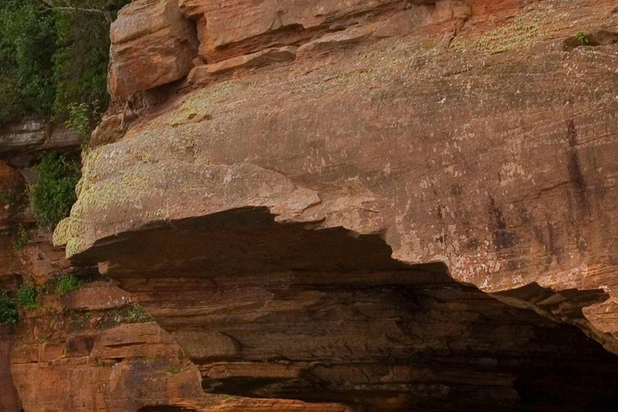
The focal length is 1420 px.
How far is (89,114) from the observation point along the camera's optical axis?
25929 millimetres

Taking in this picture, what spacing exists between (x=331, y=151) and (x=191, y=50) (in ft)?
11.1

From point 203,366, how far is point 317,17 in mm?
5385

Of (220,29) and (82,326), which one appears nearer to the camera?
(220,29)

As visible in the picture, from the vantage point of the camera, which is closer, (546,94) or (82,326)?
(546,94)

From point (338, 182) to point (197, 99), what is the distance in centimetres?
267

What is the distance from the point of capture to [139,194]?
1613cm

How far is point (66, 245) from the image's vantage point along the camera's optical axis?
679 inches

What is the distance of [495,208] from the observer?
13.7m

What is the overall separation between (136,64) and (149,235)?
255cm

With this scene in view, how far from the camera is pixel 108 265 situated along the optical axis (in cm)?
1718

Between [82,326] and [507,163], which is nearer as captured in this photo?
[507,163]

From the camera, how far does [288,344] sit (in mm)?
18005

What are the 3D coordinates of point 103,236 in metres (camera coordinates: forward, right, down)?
(16.41, -2.36, 0.36)

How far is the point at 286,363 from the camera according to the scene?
18.4 meters

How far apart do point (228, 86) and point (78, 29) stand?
11105 millimetres

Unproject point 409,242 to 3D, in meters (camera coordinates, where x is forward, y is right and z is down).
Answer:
(14.16, 1.00, 0.37)

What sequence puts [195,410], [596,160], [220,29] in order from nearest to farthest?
[596,160]
[220,29]
[195,410]

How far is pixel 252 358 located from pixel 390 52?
205 inches

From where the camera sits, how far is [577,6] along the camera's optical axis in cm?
1380

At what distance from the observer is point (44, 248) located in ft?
93.4

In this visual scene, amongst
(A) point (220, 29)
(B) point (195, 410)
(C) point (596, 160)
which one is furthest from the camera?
(B) point (195, 410)

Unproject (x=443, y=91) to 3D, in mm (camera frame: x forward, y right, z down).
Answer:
(14111, 1331, -1131)
